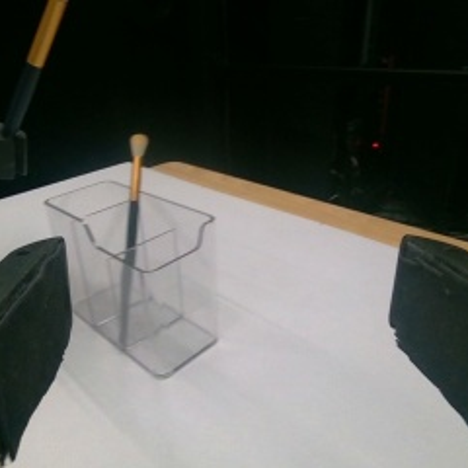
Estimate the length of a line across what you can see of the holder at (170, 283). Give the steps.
Real size ≈ 15.5 cm
Edges: (121, 184), (174, 372)
Apparent size = √((174 − 121)² + (372 − 184)²) = 195 px
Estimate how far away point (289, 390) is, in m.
0.275
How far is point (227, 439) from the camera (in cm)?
24.5
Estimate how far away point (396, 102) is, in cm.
182.0
